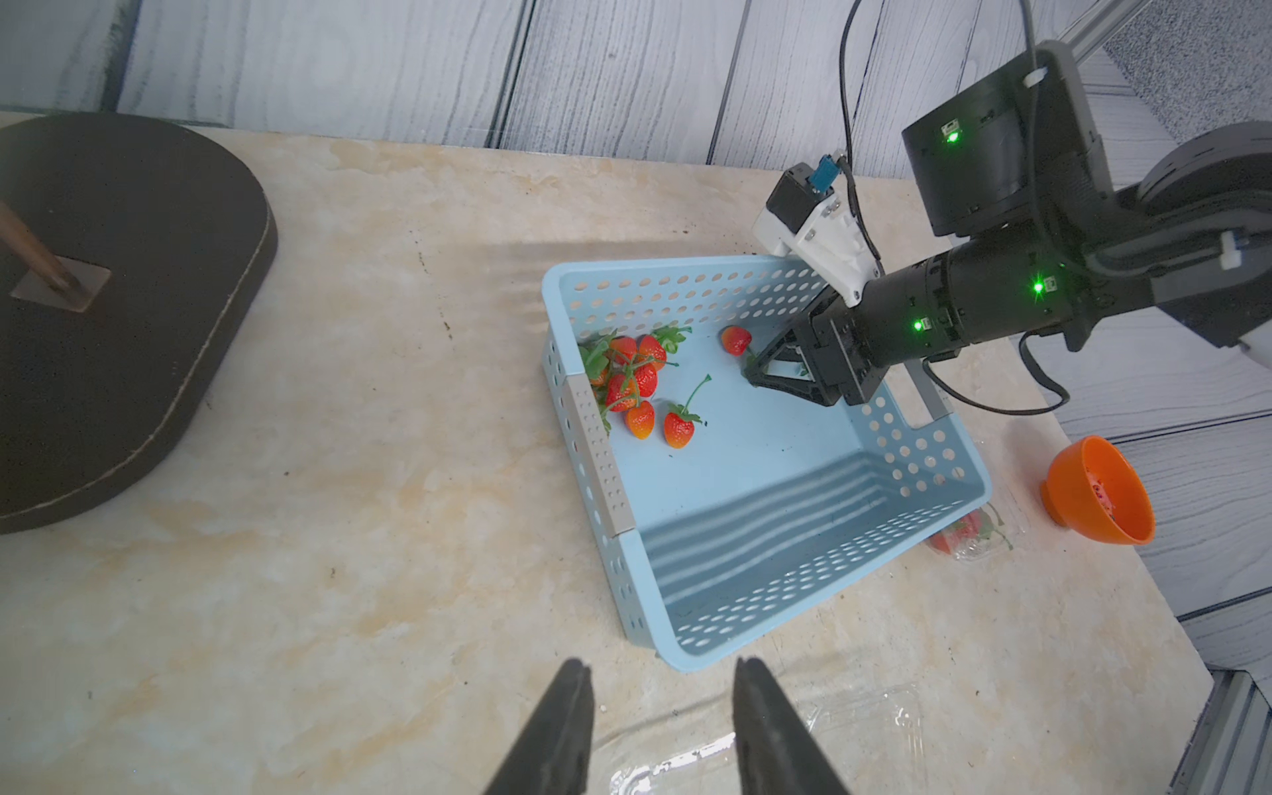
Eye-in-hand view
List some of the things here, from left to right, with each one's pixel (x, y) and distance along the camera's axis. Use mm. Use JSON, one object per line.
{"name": "red strawberry", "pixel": [623, 391], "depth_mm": 301}
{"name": "red strawberry", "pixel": [624, 349], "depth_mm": 316}
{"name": "red strawberry", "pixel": [640, 420], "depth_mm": 304}
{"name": "red strawberry", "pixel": [645, 375], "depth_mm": 316}
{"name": "red strawberry", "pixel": [649, 348], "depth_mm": 327}
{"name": "red strawberry", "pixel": [679, 423], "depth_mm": 314}
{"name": "light blue plastic basket", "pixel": [746, 508], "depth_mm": 332}
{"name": "clear plastic tray", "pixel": [872, 739], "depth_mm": 308}
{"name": "clear plastic tray", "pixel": [1002, 525], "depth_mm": 446}
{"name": "orange bowl", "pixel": [1090, 488], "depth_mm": 440}

